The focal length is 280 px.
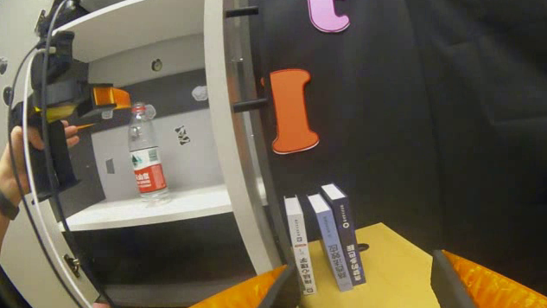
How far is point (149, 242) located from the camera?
821 millimetres

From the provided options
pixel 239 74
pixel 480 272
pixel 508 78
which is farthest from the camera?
pixel 508 78

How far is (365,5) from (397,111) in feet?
1.755

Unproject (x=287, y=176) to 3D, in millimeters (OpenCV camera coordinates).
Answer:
(48, 88, 981)

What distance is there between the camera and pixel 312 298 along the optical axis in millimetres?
691

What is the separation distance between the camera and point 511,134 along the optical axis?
2.186ft

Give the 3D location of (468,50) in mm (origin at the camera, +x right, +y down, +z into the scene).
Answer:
(694, -447, 764)

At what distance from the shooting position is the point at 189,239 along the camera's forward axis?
34.00 inches

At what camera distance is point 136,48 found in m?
0.724

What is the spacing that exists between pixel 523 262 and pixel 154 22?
147.9 cm

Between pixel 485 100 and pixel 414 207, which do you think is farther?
pixel 414 207

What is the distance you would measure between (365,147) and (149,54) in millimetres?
842

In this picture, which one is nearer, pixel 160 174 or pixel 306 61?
pixel 160 174

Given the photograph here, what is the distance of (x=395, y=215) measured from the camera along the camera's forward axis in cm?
102.2

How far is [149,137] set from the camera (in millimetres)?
558

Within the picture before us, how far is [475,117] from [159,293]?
118.7 cm

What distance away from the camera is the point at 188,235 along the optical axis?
86.2 centimetres

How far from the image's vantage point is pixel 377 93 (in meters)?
0.977

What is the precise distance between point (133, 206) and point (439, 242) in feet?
3.967

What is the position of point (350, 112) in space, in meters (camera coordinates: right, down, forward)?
(0.281, -0.177, 0.979)

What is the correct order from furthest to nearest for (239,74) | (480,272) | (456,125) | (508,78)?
(456,125), (508,78), (239,74), (480,272)

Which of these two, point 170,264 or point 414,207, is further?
point 414,207

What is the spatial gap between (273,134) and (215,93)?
74.4cm
